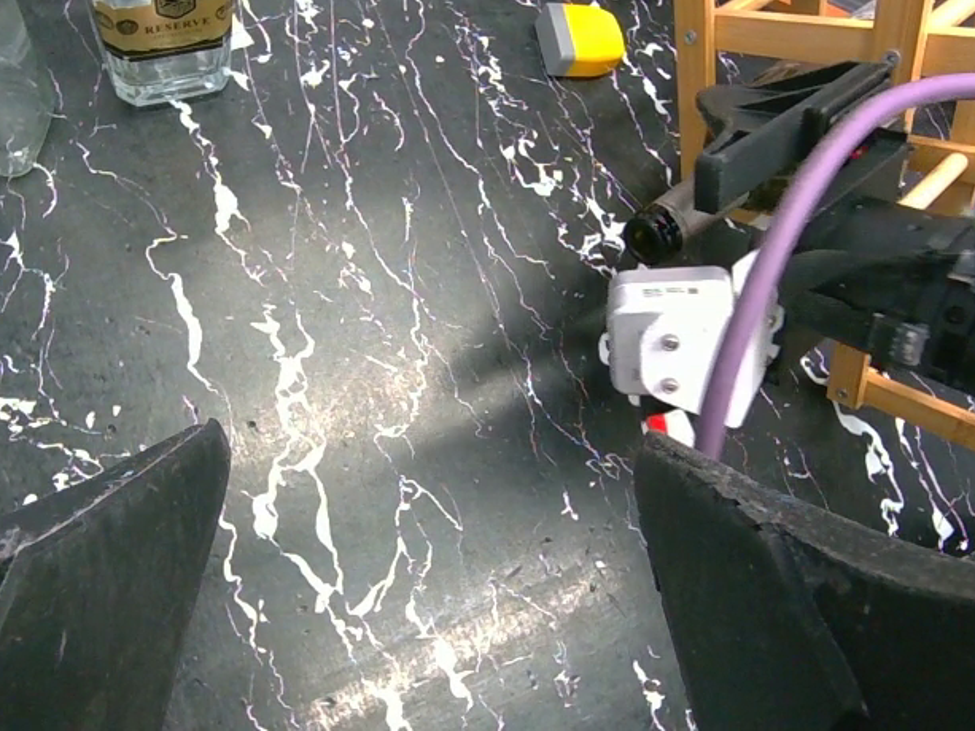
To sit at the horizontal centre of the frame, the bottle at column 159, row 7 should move right.
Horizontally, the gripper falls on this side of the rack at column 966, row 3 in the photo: left
